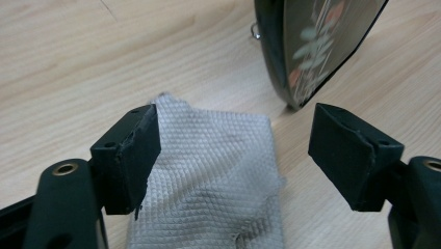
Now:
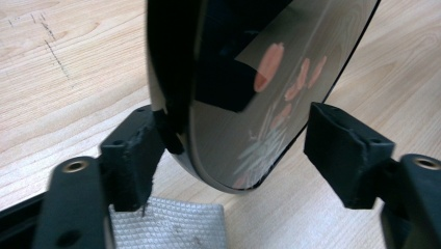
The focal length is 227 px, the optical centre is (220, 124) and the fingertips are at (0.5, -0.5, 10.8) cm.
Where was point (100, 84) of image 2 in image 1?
[146, 25]
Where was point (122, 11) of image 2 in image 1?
out of view
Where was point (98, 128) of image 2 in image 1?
[146, 59]
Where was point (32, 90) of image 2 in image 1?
[86, 29]
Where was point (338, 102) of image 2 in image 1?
[375, 45]
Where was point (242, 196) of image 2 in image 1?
[291, 115]
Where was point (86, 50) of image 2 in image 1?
out of view
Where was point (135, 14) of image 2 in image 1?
out of view
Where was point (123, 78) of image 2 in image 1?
[167, 21]
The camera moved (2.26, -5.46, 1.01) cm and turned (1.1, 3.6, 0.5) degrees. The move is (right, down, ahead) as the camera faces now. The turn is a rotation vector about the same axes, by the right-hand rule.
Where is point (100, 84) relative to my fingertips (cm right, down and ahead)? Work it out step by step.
In image 1: (146, 25)
Lens distortion: small
With the camera's turn undone = (146, 25) rotated by (-1.1, -3.6, -0.5) degrees = (130, 29)
Parallax in y = 29 - 84 = -55 px
Pixels from centre = 29 - 124 = -95 px
Depth = (focal length * move down - pixels from centre * move ahead) / parallax = (227 * (-5.46) - (-95) * 1.01) / (-55) = (-1239.42 - (-95.95)) / (-55) = -1143.47 / (-55) = 20.8 cm
Right of the camera: about -11.2 cm
Down from the camera: about -3.7 cm
Offset = (right, down, depth) - fingertips = (-11.2, -3.7, 20.8) - (0.5, -0.5, 10.8) = (-11.7, -3.2, 10.0) cm
Would the fingertips close on that exact spot? no
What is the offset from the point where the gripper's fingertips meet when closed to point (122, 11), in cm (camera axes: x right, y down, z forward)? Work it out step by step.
In image 1: out of view, so can't triangulate
Estimated depth: about 26.3 cm
Right of the camera: about -11.5 cm
Down from the camera: about -13.3 cm
Offset = (right, down, depth) - fingertips = (-11.5, -13.3, 26.3) - (0.5, -0.5, 10.8) = (-12.0, -12.8, 15.5) cm
Would the fingertips close on that exact spot? no
